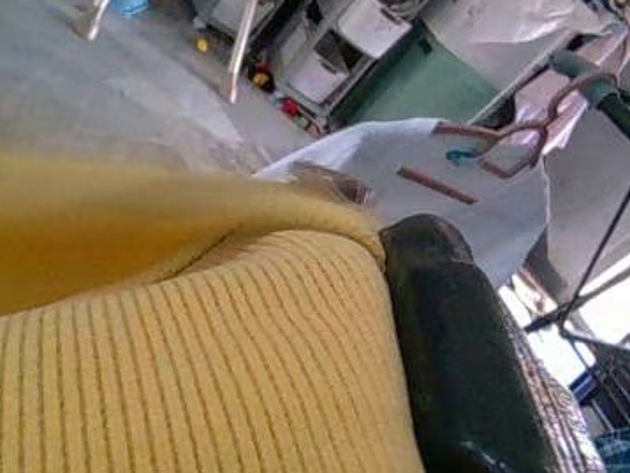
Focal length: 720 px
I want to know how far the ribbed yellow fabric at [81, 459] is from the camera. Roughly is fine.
It's 0.06 m away.
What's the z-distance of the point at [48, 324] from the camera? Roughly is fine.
0.06 m or so.
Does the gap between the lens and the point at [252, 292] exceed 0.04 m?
yes
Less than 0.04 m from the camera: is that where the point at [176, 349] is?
no
